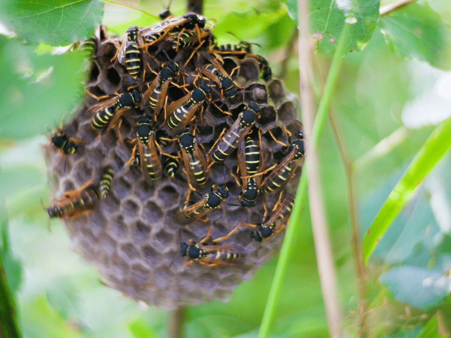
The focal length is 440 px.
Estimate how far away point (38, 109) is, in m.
0.064
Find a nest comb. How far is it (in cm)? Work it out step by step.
Position in the image: (150, 205)
Edge pixels: (150, 302), (190, 14)
Apparent size = sqrt((190 - 150)^2 + (302 - 14)^2) = 291 px
Real size ≈ 6.2 cm
Depth = focal length * real size / apparent size = 440 * 6.2 / 291 = 9.4 cm
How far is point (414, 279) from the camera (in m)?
0.087
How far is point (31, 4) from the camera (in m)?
0.076
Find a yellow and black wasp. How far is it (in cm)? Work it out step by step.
Position in the image: (268, 223)
Edge pixels: (213, 242), (292, 208)
Apparent size = sqrt((292 - 213)^2 + (242 - 208)^2) = 86 px
Real size ≈ 1.8 cm
Depth = focal length * real size / apparent size = 440 * 1.8 / 86 = 9.2 cm
